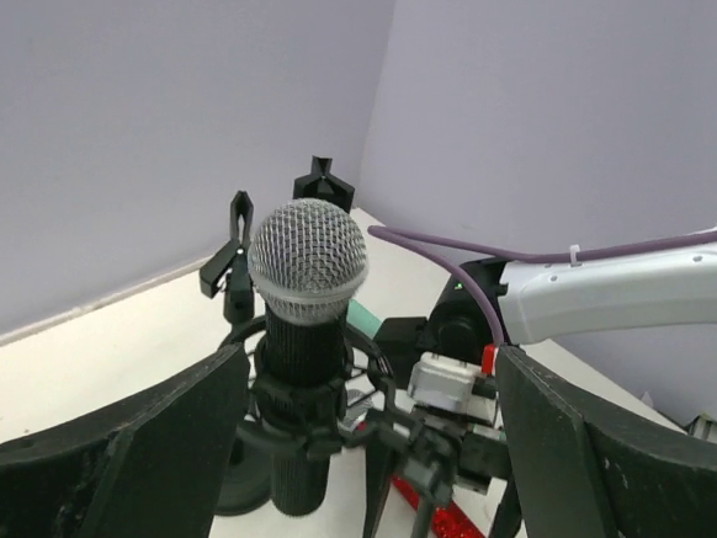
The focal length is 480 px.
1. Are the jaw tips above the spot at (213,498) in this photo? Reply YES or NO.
YES.
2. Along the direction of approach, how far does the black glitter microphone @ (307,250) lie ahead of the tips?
8.0 cm in the pointing direction.
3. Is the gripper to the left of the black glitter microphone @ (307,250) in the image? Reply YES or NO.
NO
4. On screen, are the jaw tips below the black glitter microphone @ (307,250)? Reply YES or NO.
YES.
